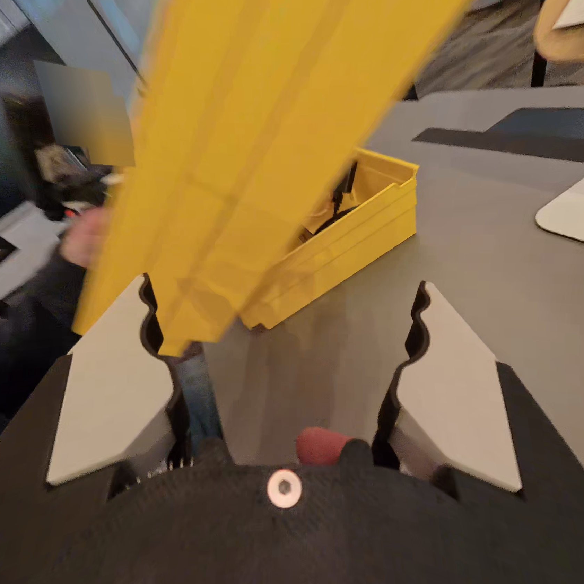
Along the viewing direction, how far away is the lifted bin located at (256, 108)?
The camera is 13.1 centimetres from the lifted bin located at (256, 108).
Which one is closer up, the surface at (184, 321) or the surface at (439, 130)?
The surface at (184, 321) is the nearer one.
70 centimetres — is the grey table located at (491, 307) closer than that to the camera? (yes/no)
Yes.
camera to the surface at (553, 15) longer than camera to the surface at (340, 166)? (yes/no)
Yes.
